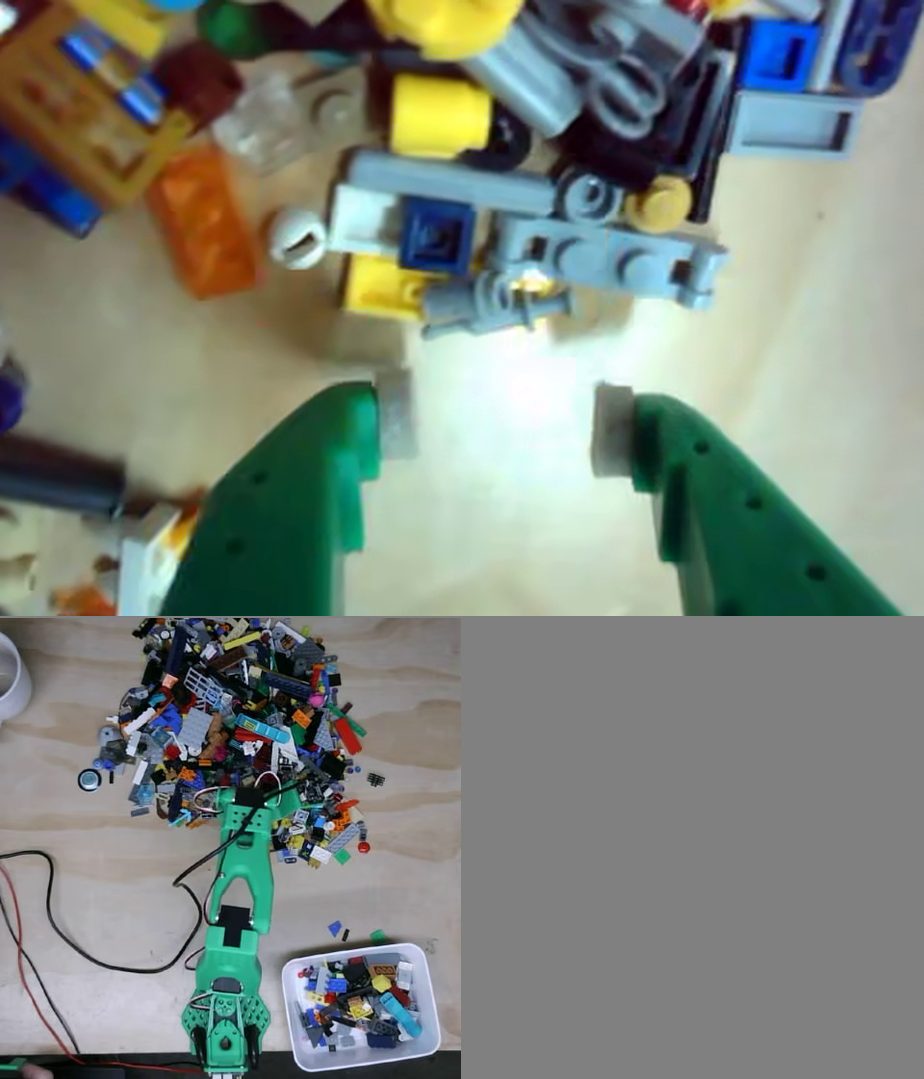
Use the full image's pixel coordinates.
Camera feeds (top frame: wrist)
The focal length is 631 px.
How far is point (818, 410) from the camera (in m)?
0.114
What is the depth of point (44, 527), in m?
0.098
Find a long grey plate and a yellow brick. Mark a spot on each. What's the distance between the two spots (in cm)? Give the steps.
Long grey plate: pixel (532, 249), depth ~ 9.4 cm
Yellow brick: pixel (380, 285), depth ~ 9.4 cm
Difference in the image plane ~ 2.3 cm
Depth difference = 9.4 - 9.4 = 0.0 cm
Straight-line distance = sqrt(difference in the image plane**2 + depth difference**2) = sqrt(2.3**2 + 0.0**2) = 2.3 cm
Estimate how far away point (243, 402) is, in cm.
10.0
